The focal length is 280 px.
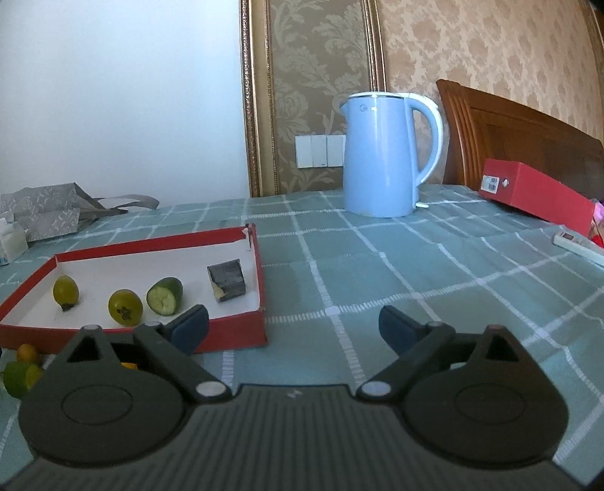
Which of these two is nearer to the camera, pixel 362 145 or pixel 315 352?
pixel 315 352

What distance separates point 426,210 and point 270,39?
0.595 meters

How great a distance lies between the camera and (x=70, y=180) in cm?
71.6

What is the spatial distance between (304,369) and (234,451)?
0.155 m

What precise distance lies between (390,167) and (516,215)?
0.324 metres

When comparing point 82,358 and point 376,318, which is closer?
point 82,358

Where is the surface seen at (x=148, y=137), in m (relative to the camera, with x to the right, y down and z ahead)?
(-0.440, -0.311, 0.731)

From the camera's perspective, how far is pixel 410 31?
0.695m

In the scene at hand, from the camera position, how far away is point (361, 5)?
61.0cm

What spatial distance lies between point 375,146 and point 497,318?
14.24 inches

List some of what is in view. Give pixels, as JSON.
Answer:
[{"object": "red box", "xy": [536, 193]}]

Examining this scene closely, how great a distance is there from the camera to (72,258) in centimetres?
32.4

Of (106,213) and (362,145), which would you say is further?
(106,213)

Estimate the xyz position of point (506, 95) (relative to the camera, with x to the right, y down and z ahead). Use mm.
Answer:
(893, -612, 814)

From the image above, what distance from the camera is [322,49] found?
2.139 feet

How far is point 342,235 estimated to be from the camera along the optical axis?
42.2 cm

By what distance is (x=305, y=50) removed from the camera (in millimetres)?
647

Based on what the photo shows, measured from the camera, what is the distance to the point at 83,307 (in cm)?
24.4
